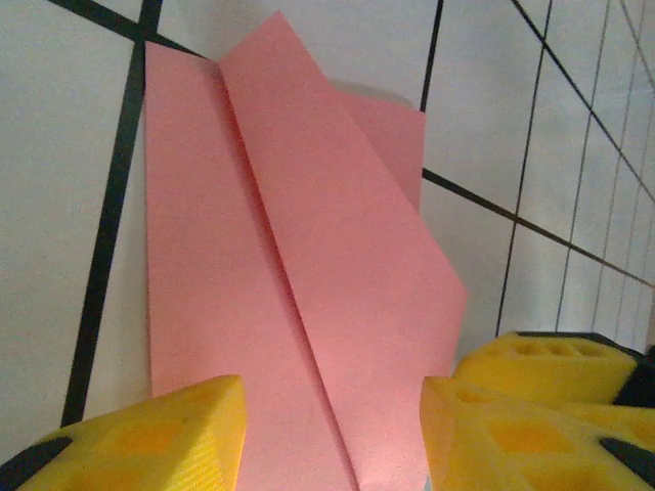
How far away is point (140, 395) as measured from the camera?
0.303 feet

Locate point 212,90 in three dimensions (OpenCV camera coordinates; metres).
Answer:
(-0.027, -0.038, 0.096)

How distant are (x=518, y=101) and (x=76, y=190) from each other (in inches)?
8.19

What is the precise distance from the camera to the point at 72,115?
7.8 cm

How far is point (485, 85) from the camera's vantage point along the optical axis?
18.4 cm

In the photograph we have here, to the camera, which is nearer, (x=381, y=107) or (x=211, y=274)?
(x=211, y=274)

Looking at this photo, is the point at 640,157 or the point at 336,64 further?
the point at 640,157

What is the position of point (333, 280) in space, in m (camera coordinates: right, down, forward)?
(0.002, 0.010, 0.125)

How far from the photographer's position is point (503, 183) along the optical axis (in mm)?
207

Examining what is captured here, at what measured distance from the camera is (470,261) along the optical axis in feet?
0.62

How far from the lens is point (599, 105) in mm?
304

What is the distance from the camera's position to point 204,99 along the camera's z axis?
0.10 m

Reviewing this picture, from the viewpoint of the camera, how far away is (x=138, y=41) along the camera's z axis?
84 mm

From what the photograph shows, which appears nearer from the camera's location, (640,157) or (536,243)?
(536,243)

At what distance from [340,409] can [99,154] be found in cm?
10.5

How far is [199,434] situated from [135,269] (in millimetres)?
41

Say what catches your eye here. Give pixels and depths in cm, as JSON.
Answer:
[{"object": "paper plane", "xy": [306, 306], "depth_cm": 12.3}]
